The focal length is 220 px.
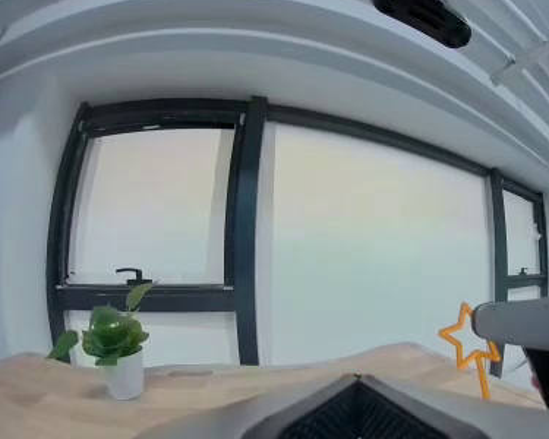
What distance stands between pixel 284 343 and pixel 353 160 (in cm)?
95.0

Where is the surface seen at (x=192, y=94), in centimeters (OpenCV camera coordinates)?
(-40.3, -57.9, 103.5)

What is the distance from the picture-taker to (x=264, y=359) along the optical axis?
86.6 centimetres

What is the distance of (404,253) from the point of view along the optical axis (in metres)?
0.992

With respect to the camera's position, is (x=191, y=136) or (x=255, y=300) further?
(x=191, y=136)

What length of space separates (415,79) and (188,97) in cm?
105.8

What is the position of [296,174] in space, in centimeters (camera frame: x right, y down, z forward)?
(9.7, -21.0, 105.6)

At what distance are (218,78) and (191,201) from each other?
0.524 meters

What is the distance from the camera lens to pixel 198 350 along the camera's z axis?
33.50 inches

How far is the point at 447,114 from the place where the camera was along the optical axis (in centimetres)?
83.6

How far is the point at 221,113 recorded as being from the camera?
102.8 cm

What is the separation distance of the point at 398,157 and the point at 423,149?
0.176 meters

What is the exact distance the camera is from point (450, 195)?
1.090 m

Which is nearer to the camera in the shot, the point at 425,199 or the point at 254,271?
the point at 254,271

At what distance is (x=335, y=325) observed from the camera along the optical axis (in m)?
0.903

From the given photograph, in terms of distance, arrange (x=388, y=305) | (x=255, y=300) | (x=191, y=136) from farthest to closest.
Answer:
1. (x=191, y=136)
2. (x=388, y=305)
3. (x=255, y=300)

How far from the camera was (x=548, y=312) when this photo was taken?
0.048m

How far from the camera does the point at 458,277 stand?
38.50 inches

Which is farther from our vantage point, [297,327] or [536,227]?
[536,227]

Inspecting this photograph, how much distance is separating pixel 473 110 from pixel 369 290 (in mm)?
1181

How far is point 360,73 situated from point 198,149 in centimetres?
75.3

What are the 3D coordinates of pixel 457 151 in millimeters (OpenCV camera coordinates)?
(1104, -501, 1084)

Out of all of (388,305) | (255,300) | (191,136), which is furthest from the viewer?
(191,136)
